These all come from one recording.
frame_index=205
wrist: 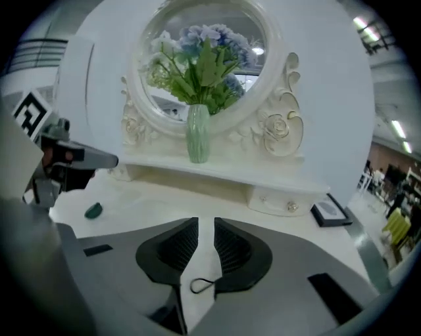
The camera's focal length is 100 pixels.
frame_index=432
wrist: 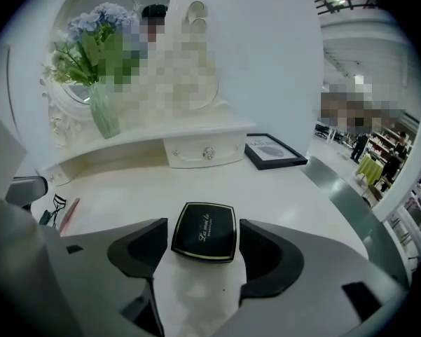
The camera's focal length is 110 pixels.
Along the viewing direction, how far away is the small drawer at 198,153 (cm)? Roughly 20.8 centimeters from the viewpoint.
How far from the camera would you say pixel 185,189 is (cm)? Estimated at 17.8 centimeters.
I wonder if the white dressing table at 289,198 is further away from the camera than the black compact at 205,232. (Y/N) Y
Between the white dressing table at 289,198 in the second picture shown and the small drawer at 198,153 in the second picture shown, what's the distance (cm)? Approximately 18.4 centimeters.
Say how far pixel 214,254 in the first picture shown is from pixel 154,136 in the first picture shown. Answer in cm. approx 38.2 centimeters
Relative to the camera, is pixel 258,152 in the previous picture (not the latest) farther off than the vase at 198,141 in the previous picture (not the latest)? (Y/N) Y
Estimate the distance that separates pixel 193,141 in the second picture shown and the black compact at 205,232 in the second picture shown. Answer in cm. Roughly 15.1 centimeters.
